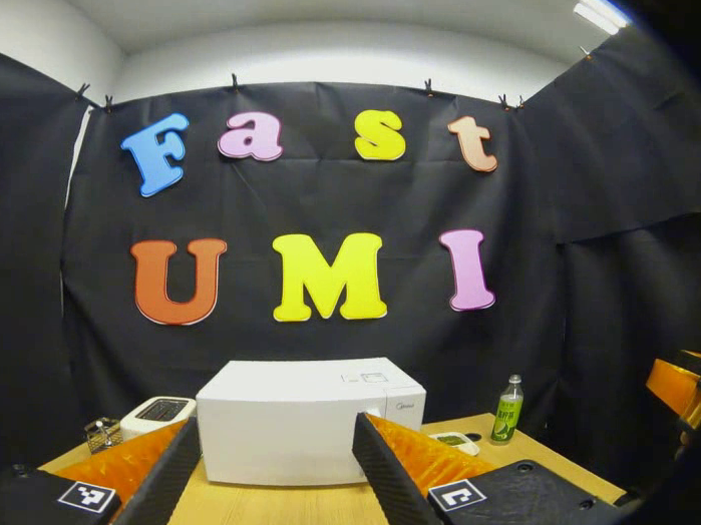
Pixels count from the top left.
- How far does the camera sit from the surface at x=231, y=481 in centimetres?
- About 43 cm
- Find which of the surface at x=176, y=57 and the surface at x=265, y=313 lies farther from the camera.
- The surface at x=176, y=57
- How much distance separates the camera from the surface at x=82, y=245 in centimetres?
- About 75 cm
